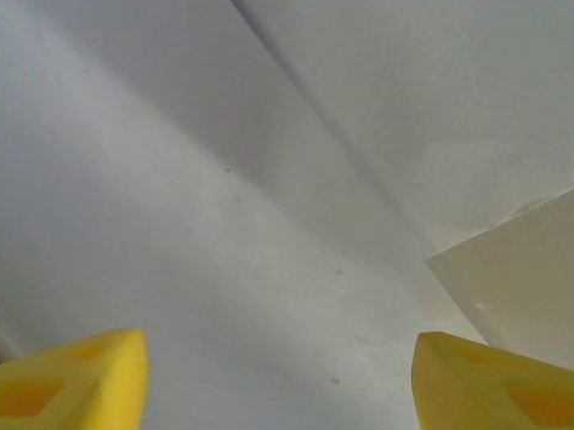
- how far is the white sheet seen at <131, 159> off the gripper centerline, left or right? Measure in millimeters. Roughly is fine.
= left 40
- Give the along-axis distance from the fingertip plane to the white sheet seen at <131, 159>. Measure in millimeters. Roughly is fine.
= 48
